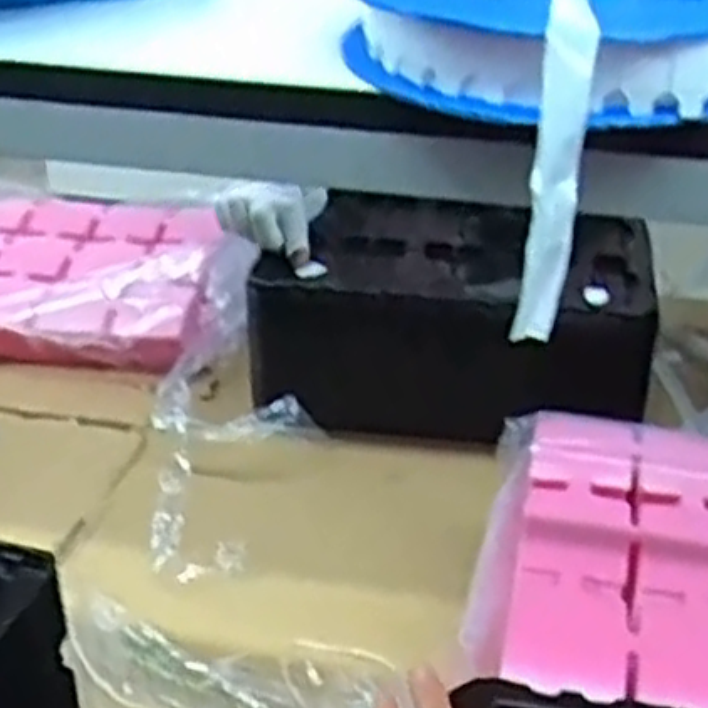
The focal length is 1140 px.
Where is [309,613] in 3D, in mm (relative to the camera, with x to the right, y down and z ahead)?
(-34, 196, 859)

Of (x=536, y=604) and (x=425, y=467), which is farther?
(x=425, y=467)

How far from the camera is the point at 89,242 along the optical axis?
1273 millimetres

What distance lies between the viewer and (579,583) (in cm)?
73.6

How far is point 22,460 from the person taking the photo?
1.04m

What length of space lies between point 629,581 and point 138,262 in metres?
0.68

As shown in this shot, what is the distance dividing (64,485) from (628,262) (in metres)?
0.53

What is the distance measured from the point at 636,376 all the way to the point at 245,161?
57.5cm

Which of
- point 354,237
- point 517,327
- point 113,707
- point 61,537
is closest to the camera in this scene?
point 517,327

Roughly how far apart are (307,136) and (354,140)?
0.03 metres

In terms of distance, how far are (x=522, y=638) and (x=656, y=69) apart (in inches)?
15.87

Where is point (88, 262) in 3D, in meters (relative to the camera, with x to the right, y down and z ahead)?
(-0.285, -0.098, 1.225)

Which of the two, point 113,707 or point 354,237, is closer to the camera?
point 113,707

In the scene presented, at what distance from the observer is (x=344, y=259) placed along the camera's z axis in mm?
1147

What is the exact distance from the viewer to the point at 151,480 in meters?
1.00

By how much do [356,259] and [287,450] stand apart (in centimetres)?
23.0

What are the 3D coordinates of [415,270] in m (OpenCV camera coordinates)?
(0.060, -0.081, 1.106)

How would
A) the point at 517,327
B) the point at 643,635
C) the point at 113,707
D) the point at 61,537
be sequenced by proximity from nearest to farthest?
the point at 517,327 → the point at 643,635 → the point at 113,707 → the point at 61,537

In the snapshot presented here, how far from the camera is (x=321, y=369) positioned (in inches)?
40.01

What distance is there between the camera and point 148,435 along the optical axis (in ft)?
3.50

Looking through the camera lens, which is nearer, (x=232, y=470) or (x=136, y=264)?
(x=232, y=470)

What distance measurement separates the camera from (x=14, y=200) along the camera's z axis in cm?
136.6

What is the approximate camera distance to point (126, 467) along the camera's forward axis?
3.363 ft
